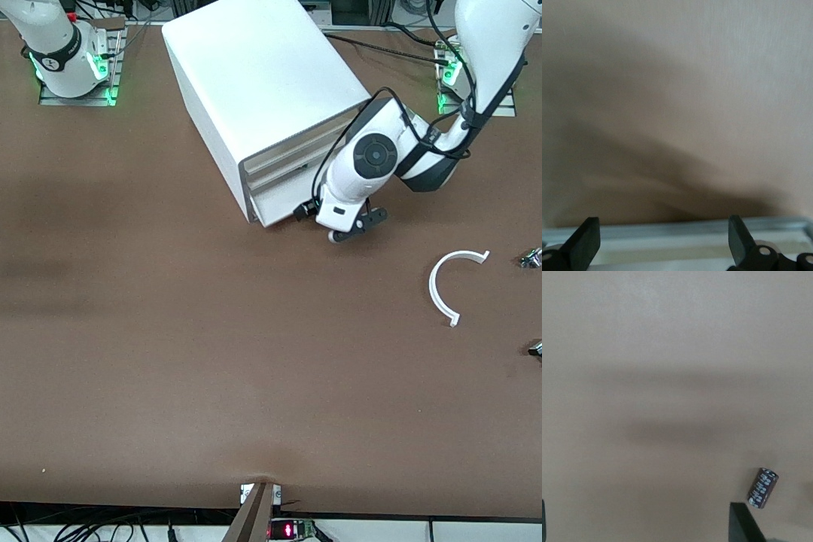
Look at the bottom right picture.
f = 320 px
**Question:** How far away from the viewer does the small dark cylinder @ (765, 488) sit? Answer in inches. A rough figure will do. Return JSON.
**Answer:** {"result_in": 21}

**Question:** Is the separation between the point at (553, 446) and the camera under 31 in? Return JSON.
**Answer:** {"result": true}

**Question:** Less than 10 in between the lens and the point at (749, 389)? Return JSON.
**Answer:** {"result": false}

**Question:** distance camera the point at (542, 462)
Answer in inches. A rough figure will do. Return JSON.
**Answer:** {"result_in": 21}

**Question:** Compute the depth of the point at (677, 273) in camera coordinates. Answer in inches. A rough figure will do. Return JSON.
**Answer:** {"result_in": 18}

